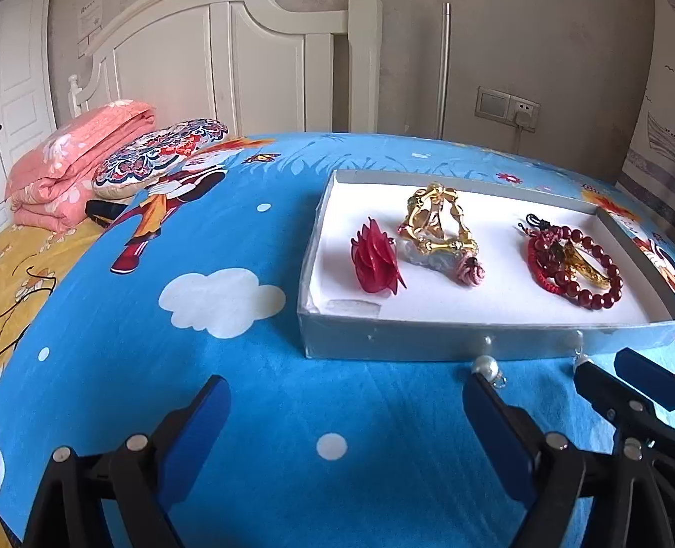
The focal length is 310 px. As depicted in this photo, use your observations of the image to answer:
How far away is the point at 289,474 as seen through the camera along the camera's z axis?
105 millimetres

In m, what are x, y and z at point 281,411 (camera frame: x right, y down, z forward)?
(-0.026, 0.062, 0.128)

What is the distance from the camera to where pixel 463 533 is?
81 mm

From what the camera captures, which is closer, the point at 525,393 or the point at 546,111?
the point at 525,393

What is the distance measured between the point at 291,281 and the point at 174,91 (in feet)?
3.544

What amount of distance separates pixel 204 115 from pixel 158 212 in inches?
31.71

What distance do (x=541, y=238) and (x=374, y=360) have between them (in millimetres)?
174

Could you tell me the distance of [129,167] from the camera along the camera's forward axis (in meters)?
0.534

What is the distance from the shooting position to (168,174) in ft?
1.190

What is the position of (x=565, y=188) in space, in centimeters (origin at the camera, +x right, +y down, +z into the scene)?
(34.3, -13.7, 36.2)

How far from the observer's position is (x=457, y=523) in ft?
0.278

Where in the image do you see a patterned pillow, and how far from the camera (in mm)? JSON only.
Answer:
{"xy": [164, 156], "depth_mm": 545}

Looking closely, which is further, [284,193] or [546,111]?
[546,111]

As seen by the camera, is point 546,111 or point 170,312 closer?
point 170,312

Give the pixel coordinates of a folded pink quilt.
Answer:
(79,161)

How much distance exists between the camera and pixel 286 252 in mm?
221

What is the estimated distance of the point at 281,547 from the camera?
80mm

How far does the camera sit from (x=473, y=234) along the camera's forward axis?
233 mm

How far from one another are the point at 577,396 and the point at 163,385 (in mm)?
226

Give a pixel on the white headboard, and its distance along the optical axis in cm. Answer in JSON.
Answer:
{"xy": [228, 57], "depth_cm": 73.5}
